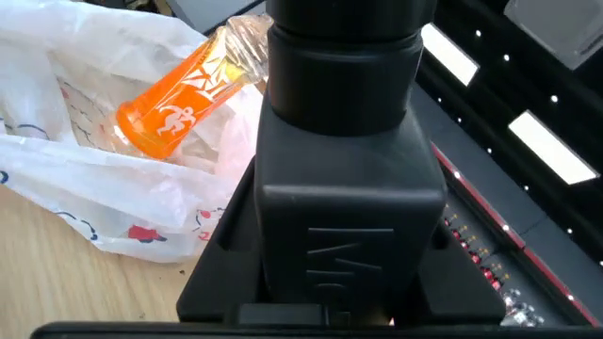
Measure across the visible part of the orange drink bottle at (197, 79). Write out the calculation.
True span ≈ 5.3 cm
Edges: (183, 61), (218, 106)
Span in the image = √((218 − 183)² + (106 − 61)²) = 57 px
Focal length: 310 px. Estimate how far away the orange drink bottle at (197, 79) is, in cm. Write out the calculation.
Distance from the camera = focal length × true span ÷ span in the image = 310 × 5.3 ÷ 57 = 28.8 cm
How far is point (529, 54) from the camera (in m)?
3.07
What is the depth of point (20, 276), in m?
0.16
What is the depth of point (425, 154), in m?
0.07
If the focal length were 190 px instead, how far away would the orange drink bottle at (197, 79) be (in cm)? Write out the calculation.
Distance from the camera = focal length × true span ÷ span in the image = 190 × 5.3 ÷ 57 = 17.7 cm
